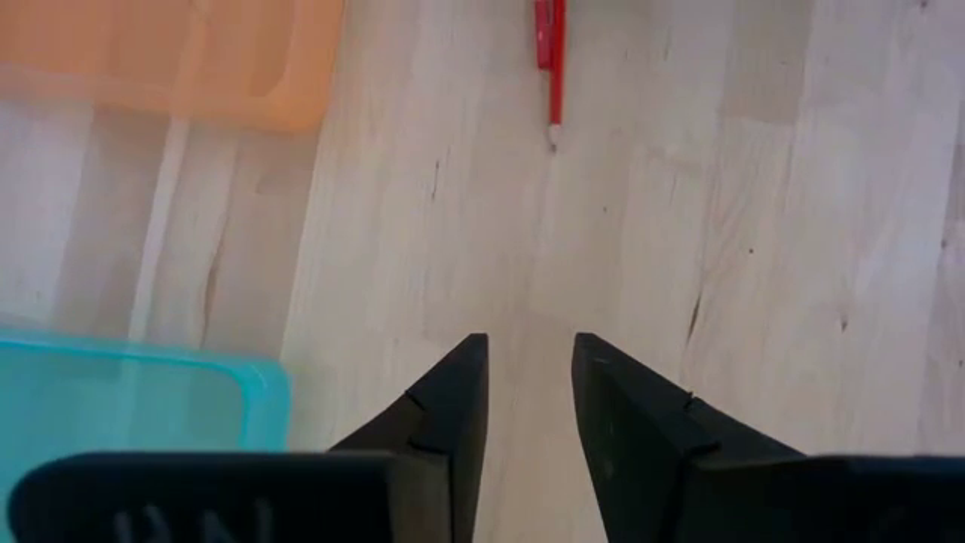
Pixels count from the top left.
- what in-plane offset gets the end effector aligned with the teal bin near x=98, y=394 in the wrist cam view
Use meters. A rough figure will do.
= 0.24 to the left, then 0.11 down
